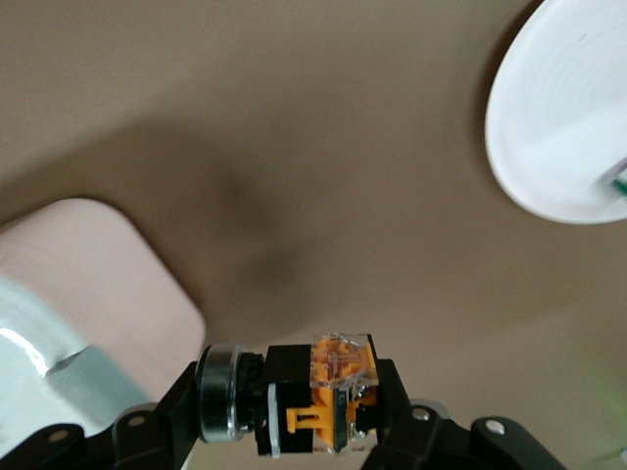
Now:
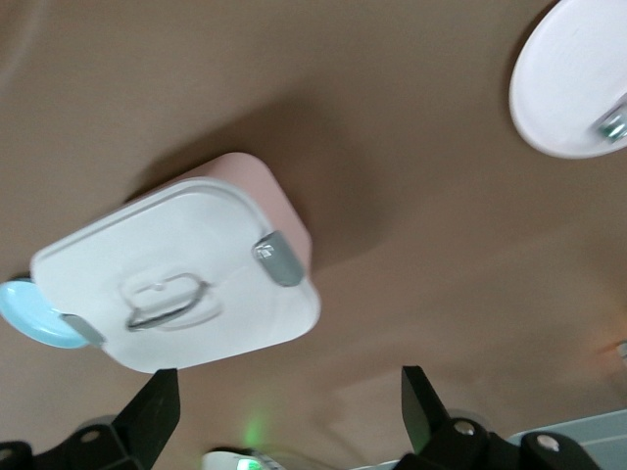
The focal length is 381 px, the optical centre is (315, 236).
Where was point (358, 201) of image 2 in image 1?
[267, 272]
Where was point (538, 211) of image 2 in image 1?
[522, 292]
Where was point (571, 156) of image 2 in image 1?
[572, 220]
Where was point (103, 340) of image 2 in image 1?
out of view
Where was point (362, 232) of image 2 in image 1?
[278, 314]
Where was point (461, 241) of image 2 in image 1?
[417, 328]
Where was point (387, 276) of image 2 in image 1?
hidden
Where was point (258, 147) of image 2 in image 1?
[111, 192]
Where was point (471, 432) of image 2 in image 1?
on the gripper
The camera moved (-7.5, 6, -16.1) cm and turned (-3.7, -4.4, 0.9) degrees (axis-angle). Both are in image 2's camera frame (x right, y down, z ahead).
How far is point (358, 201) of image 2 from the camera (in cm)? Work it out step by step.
Match in image 1: (267, 272)
Lens distortion: small
Corrected for the turn = (267, 272) rotated by (3.7, 4.4, -0.9) degrees = (297, 248)
Parallax in x = 297 - 358 = -61 px
Pixels from centre = 297 - 315 = -18 px
Depth = (focal length * move right - pixels from centre * move ahead) / parallax = (381 * (-7.5) - (-18) * (-16.1)) / (-61) = (-2857.5 - 289.8) / (-61) = -3147.3 / (-61) = 51.6 cm
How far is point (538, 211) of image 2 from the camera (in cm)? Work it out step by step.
Match in image 1: (522, 292)
Lens distortion: small
Corrected for the turn = (522, 292) rotated by (3.7, 4.4, -0.9) degrees = (561, 265)
Parallax in y = 265 - 211 = 54 px
Pixels from centre = 265 - 236 = 29 px
Depth = (focal length * move down - pixels from centre * move ahead) / parallax = (381 * 6 - 29 * (-16.1)) / 54 = (2286 - (-466.9)) / 54 = 2752.9 / 54 = 51.0 cm
